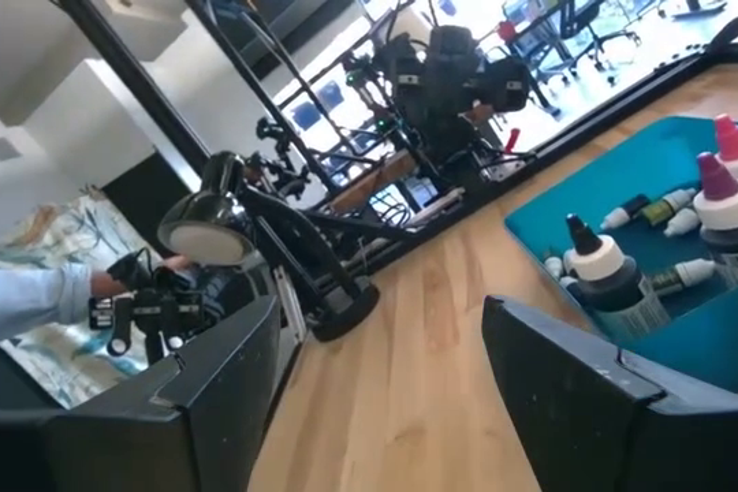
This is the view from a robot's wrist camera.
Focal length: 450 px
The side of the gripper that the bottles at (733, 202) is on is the right.
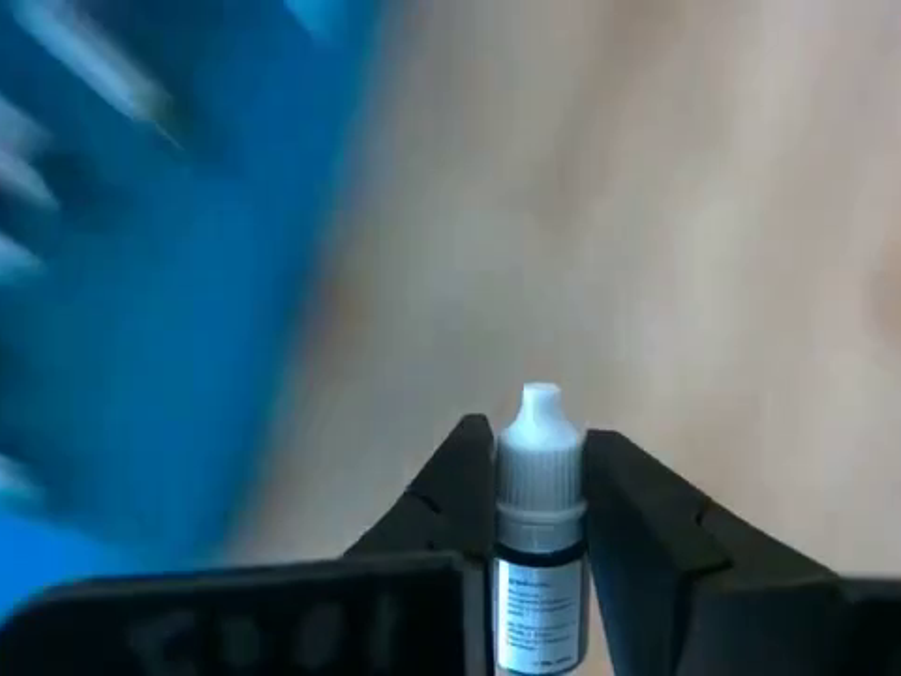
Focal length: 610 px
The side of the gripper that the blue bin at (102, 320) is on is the left.
